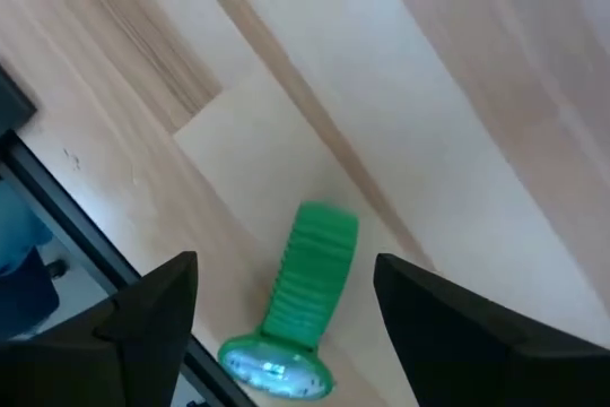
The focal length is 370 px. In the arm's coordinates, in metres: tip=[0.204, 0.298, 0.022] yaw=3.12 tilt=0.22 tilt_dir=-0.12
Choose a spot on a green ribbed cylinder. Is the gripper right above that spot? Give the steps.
Green ribbed cylinder: pixel (307, 282)
Spot straight below the gripper: (291, 258)
Error right in the image ~ 0.005 m
Error up in the image ~ -0.007 m
Image right, in the arm's axes = (cos(yaw), sin(yaw)) = (cos(3.12), sin(3.12)) = (-1.000, 0.022)
Image up, in the arm's axes = (-sin(yaw), cos(yaw)) = (-0.022, -1.000)
Move = error right * image right + error up * image up = 0.005 * (-1.000, 0.022) + (-0.007) * (-0.022, -1.000) = (-0.005, 0.007) m
Goal = tip + move = (0.204, 0.298) + (-0.005, 0.007) = (0.199, 0.305) m
Length of the move = sqrt((-0.005)**2 + 0.007**2) = 0.009 m
Lined up (within 0.02 m)? 0.009 < 0.02, so yes
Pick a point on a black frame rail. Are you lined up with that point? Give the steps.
Black frame rail: pixel (25, 170)
Spot straight below the gripper: (291, 258)
Error right in the image ~ -0.117 m
Error up in the image ~ 0.015 m
Image right, in the arm's axes = (cos(yaw), sin(yaw)) = (cos(3.12), sin(3.12)) = (-1.000, 0.022)
Image up, in the arm's axes = (-sin(yaw), cos(yaw)) = (-0.022, -1.000)
Move = error right * image right + error up * image up = -0.117 * (-1.000, 0.022) + 0.015 * (-0.022, -1.000) = (0.117, -0.018) m
Goal = tip + move = (0.204, 0.298) + (0.117, -0.018) = (0.321, 0.280) m
Length of the move = sqrt(0.117**2 + (-0.018)**2) = 0.118 m
Lined up (within 0.02 m)? 0.118 >= 0.02, so no
